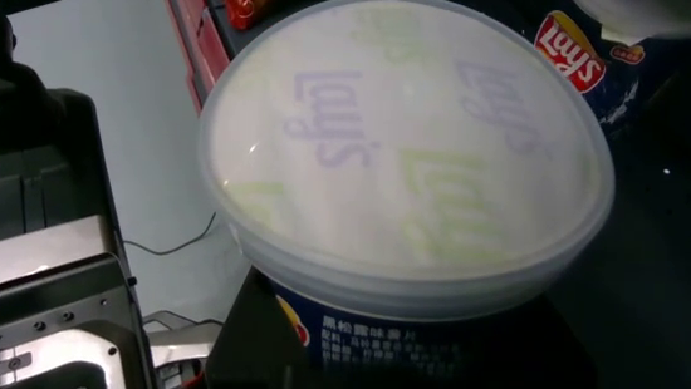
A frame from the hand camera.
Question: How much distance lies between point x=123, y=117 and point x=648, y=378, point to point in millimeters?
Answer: About 1562 millimetres apart.

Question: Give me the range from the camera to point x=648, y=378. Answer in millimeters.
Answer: I'd say 296 millimetres.

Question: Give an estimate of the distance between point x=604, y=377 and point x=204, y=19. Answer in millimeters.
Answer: I'd say 531 millimetres.

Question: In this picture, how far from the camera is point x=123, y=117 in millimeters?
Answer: Estimated at 1430 millimetres.

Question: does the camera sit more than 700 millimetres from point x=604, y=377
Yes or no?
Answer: no

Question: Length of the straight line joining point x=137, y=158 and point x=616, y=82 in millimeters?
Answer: It comes to 1417 millimetres.

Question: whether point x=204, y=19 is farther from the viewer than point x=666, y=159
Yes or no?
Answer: yes

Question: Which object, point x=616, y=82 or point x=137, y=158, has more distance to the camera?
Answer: My answer is point x=137, y=158.

